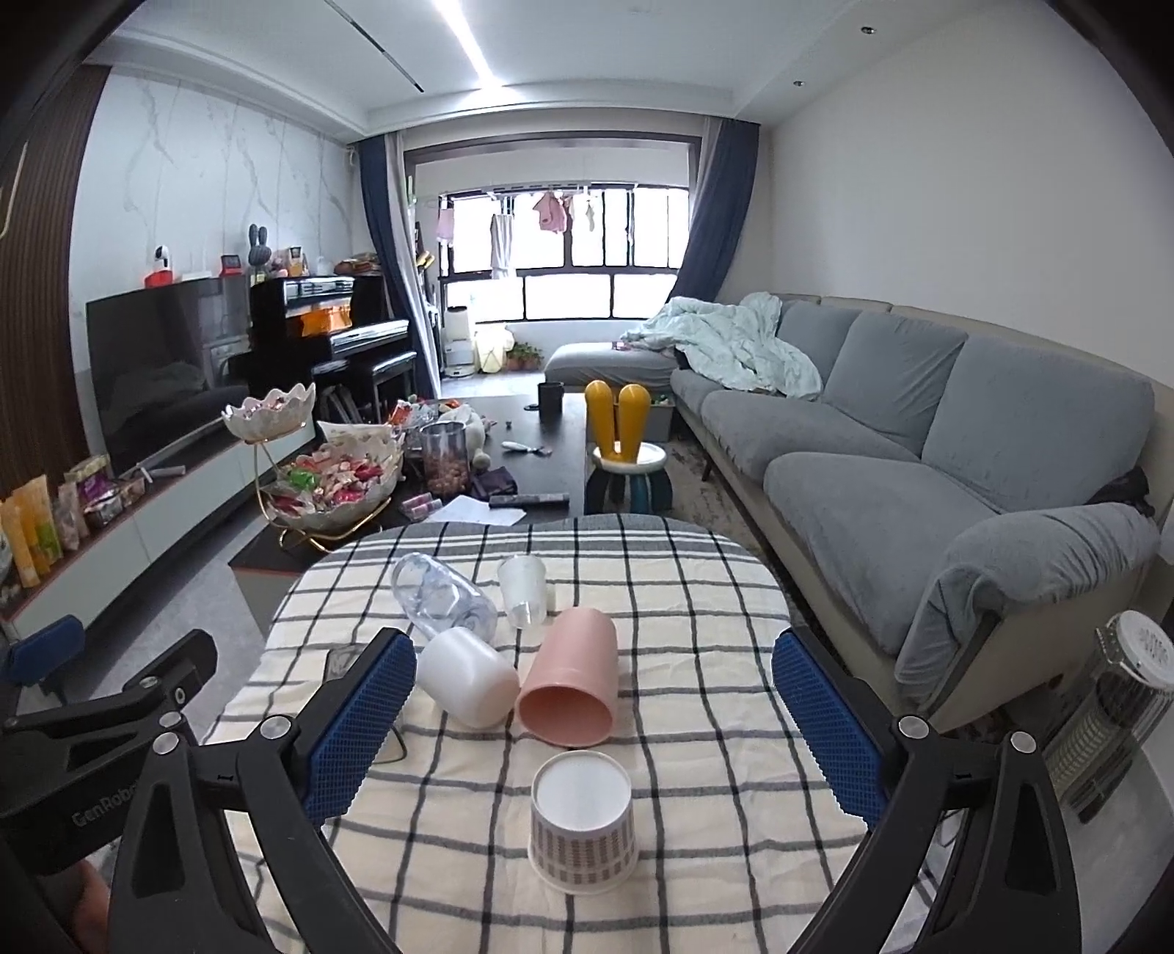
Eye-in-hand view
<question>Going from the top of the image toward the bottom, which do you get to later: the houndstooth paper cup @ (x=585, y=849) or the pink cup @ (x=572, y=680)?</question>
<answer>The houndstooth paper cup.</answer>
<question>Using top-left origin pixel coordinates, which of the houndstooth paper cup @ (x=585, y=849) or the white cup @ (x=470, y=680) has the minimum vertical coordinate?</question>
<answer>The white cup.</answer>
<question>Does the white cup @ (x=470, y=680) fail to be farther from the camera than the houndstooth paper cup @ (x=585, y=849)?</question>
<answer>No.</answer>
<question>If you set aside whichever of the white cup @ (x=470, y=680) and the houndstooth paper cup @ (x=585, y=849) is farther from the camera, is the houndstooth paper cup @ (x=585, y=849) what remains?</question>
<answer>Yes.</answer>
